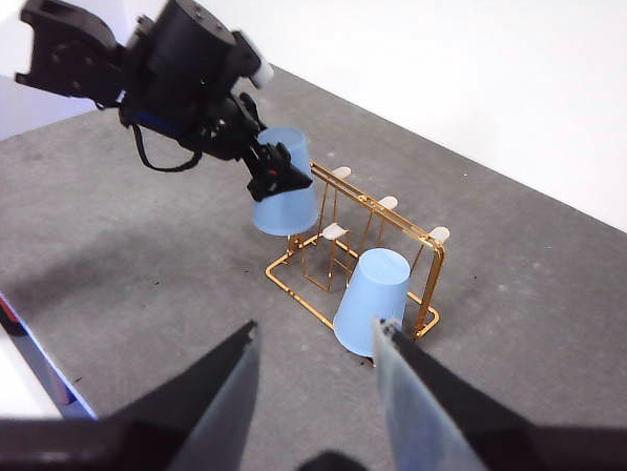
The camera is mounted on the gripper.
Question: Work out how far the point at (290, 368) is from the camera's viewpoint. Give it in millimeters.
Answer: 567 mm

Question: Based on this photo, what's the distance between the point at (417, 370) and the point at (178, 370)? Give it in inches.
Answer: 20.1 in

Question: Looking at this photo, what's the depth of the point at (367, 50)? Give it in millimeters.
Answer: 965 mm

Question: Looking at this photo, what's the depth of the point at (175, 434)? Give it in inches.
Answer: 2.7 in

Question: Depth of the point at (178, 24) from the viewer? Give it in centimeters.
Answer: 37.6 cm

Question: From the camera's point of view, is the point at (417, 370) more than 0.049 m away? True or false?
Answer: true

